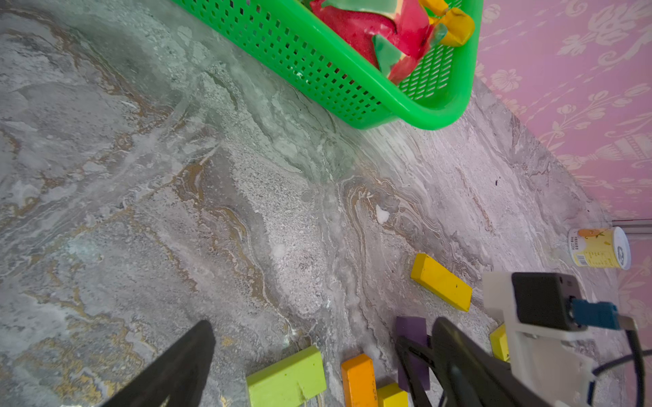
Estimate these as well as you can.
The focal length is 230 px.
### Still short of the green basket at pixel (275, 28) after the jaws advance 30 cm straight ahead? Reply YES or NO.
NO

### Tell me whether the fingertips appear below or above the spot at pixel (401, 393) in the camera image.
The fingertips appear above the spot at pixel (401, 393) in the camera image.

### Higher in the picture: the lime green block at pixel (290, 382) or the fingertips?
The fingertips are higher in the picture.

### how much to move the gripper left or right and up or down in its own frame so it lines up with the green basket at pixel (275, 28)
The sideways and vertical offset from the gripper's axis to the green basket at pixel (275, 28) is 3.5 cm to the left and 11.7 cm up.

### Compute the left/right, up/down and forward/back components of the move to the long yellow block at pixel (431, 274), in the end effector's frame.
The fingertips will meet the long yellow block at pixel (431, 274) after a gripper-frame move of 12.6 cm to the right, 10.4 cm down and 13.7 cm forward.

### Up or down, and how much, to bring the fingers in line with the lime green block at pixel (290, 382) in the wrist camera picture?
Looking through the wrist camera, the vertical separation between the gripper's forward line and the lime green block at pixel (290, 382) is 11.2 cm down.

